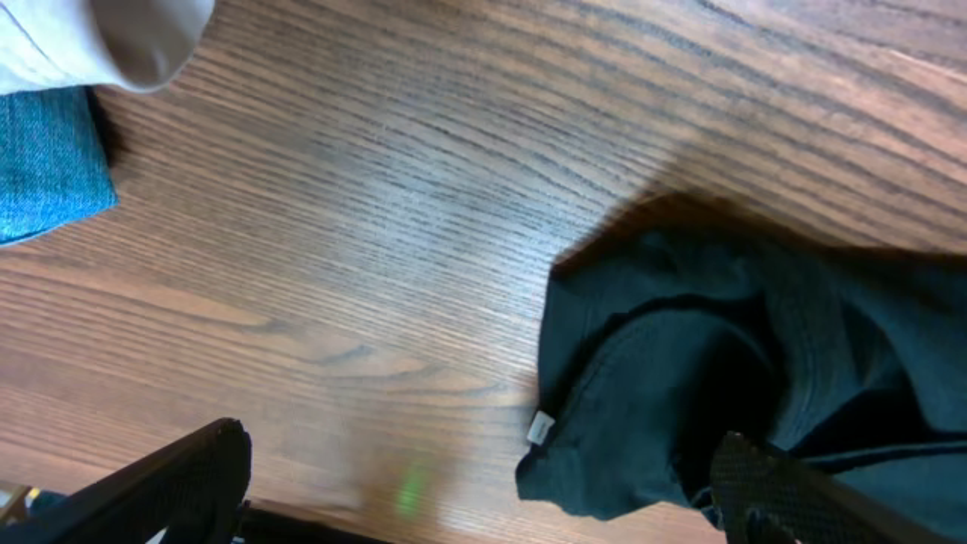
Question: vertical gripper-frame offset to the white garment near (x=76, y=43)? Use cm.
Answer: To bring the jaws onto the white garment vertically in the wrist view, the gripper should travel 7.1 cm up.

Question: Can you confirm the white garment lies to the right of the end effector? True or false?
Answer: False.

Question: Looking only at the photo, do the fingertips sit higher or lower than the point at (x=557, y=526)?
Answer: In the photo, the fingertips appear higher than the point at (x=557, y=526).

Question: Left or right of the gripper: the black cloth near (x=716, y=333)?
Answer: The side of the gripper that the black cloth is on is the right.

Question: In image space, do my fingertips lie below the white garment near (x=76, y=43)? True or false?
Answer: True.

